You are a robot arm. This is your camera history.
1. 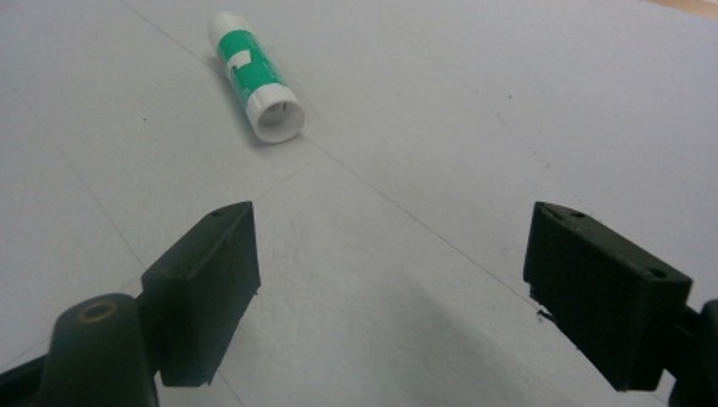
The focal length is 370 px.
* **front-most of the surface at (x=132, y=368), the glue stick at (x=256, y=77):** surface at (x=132, y=368)
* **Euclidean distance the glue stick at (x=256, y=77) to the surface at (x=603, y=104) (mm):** 192
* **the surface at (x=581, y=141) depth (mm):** 188
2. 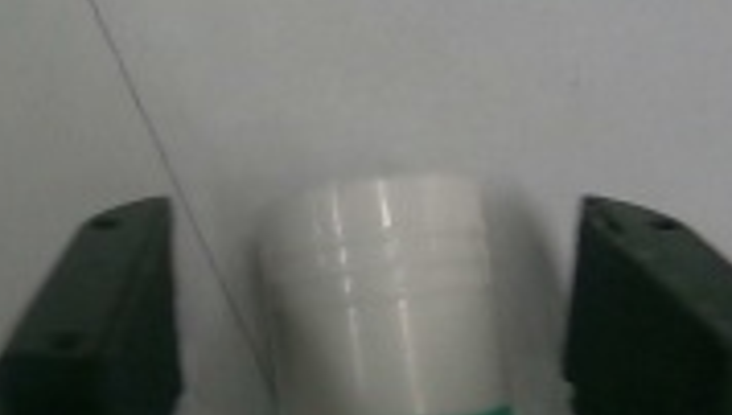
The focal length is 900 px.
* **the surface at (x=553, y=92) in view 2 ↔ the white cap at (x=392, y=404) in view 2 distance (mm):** 51
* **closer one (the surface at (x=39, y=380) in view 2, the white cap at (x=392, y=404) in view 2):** surface at (x=39, y=380) in view 2
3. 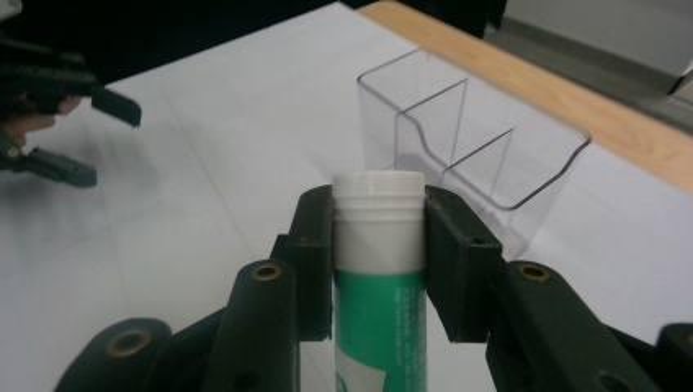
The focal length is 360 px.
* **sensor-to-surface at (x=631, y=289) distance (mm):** 225
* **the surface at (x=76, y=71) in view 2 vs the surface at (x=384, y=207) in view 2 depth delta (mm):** 25
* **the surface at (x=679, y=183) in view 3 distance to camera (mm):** 299
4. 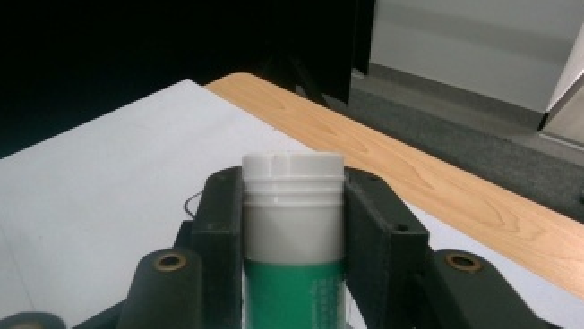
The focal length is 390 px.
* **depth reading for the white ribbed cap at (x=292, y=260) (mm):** 89
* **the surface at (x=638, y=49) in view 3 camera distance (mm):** 1294
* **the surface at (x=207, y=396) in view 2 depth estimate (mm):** 108
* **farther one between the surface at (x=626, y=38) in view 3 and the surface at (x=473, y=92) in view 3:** surface at (x=626, y=38) in view 3
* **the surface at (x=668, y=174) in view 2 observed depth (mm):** 115
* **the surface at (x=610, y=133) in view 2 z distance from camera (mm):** 116
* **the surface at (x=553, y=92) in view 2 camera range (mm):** 116
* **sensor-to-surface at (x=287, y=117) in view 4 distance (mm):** 515
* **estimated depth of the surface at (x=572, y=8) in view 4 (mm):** 1279
